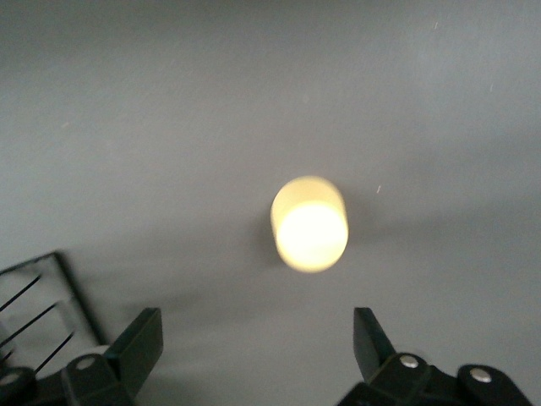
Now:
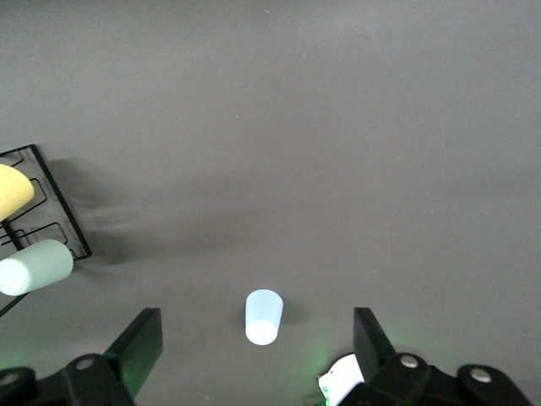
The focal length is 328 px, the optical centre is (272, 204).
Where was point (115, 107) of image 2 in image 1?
[187, 187]
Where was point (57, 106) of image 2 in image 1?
[98, 192]
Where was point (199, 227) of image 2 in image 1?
[314, 361]
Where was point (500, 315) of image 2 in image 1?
out of view
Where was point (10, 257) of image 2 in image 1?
out of view
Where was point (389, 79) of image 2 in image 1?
out of view
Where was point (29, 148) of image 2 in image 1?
[51, 256]
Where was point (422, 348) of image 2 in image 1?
out of view
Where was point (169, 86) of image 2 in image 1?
[274, 149]
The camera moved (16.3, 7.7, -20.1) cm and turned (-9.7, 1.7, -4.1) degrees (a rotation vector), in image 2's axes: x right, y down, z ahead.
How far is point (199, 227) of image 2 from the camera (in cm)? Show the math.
In image 1: (314, 361)
Lens distortion: small
Corrected for the turn = (314, 361) rotated by (9.7, -1.7, 4.1) degrees = (293, 299)
Shift in x = 293 - 199 = 94 px
Pixels from centre = 293 - 272 = 21 px
Depth = (focal length · move right - pixels from centre · move ahead) / shift = (328 · 16.3 - 21 · (-20.1)) / 94 = (5346.4 - (-422.1)) / 94 = 5768.5 / 94 = 61.4 cm
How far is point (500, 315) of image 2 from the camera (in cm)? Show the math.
In image 1: out of view, so can't triangulate
Depth ≈ 66.9 cm
